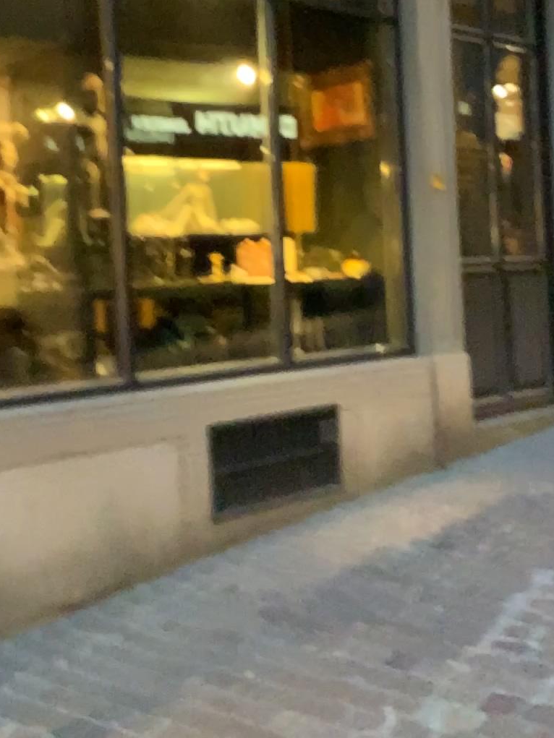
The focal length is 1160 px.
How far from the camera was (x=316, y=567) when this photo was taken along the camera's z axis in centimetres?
394

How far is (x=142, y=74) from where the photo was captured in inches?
156

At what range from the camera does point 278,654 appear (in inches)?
127

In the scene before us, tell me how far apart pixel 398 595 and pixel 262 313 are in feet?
4.53

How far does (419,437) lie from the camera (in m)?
4.98

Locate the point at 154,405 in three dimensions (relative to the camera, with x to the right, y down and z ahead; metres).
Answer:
(-0.41, 0.12, 3.91)

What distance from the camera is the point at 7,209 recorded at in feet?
13.4

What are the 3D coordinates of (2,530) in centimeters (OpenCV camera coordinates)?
(-81, 47, 344)

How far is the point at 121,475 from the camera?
150 inches

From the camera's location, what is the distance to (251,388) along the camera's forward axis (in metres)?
4.25

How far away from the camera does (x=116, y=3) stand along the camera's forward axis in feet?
12.7

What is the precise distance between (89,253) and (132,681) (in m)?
1.59

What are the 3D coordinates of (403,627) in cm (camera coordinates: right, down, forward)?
(35, 72, 337)

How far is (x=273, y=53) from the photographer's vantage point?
445cm
